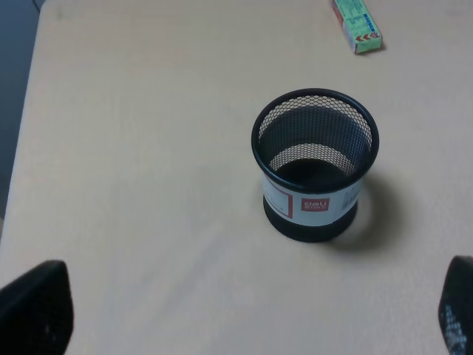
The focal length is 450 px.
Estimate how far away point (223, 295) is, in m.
0.364
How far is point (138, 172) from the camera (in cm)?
43.8
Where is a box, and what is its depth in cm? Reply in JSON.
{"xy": [363, 36], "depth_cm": 48.2}
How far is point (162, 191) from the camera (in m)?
0.424
